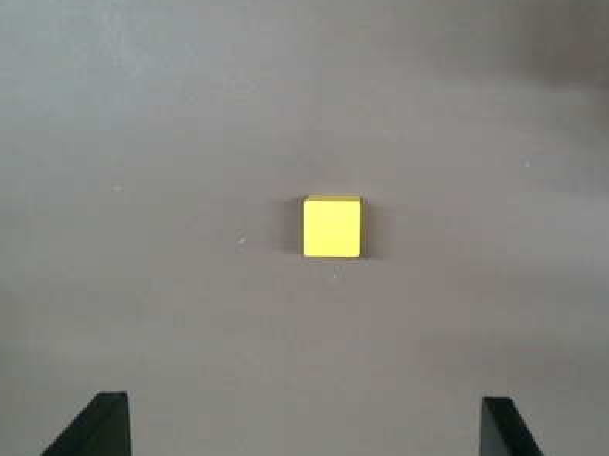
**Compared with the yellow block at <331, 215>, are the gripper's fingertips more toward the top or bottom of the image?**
bottom

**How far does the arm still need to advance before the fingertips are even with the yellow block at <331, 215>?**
approximately 0.370 meters

